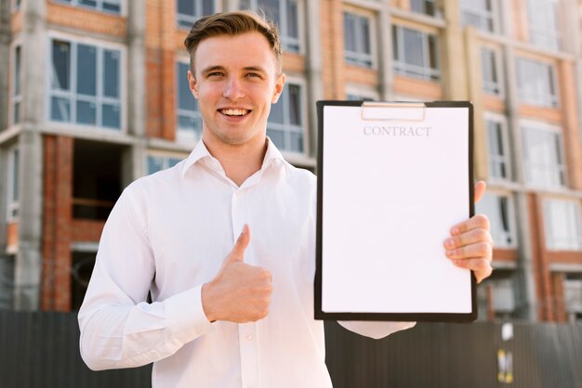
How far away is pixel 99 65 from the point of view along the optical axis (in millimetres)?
20719

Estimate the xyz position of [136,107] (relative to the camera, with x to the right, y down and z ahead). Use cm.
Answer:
(-418, -235, 2088)

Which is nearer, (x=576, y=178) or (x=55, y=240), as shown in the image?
(x=55, y=240)

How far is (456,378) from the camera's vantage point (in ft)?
52.1

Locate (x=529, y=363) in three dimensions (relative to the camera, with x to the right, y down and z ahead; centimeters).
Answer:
(548, 390, 1775)

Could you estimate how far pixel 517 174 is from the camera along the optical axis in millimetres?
29219

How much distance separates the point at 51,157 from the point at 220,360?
18.1 metres

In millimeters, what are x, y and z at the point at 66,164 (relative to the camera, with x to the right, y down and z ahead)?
(-5688, -742, 19578)

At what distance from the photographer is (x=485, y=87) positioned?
97.7 ft

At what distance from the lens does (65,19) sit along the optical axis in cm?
2027

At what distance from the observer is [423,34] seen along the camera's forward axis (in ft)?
93.7

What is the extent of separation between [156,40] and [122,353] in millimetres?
20351

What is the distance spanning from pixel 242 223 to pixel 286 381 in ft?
1.80

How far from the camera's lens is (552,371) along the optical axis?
60.9 ft

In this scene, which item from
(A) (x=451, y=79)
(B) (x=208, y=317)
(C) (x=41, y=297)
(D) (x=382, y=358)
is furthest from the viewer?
(A) (x=451, y=79)

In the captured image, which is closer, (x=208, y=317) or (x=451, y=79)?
(x=208, y=317)

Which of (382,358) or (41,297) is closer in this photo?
(382,358)

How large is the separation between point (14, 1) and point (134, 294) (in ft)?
67.1

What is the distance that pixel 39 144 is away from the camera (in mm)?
19328

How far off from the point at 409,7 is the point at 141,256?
2701 cm

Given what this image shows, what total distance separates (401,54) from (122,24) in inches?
417

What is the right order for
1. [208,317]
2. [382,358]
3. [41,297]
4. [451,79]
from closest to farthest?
[208,317]
[382,358]
[41,297]
[451,79]

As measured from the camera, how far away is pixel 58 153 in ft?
64.1
